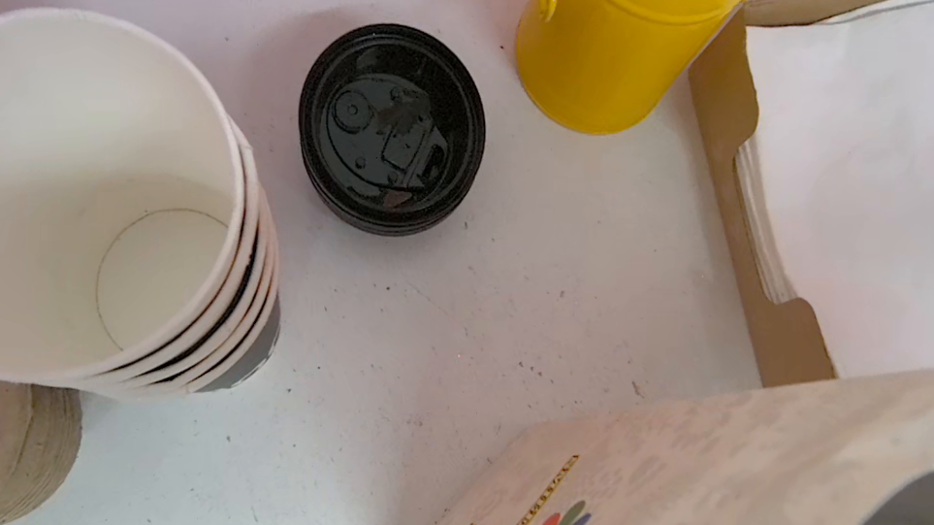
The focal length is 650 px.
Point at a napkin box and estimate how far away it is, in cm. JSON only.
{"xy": [782, 325], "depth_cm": 33.8}
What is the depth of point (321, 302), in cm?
33.8
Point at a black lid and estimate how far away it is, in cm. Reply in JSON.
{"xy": [394, 131], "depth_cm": 33.0}
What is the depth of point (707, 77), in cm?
36.7
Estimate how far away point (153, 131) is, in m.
0.21
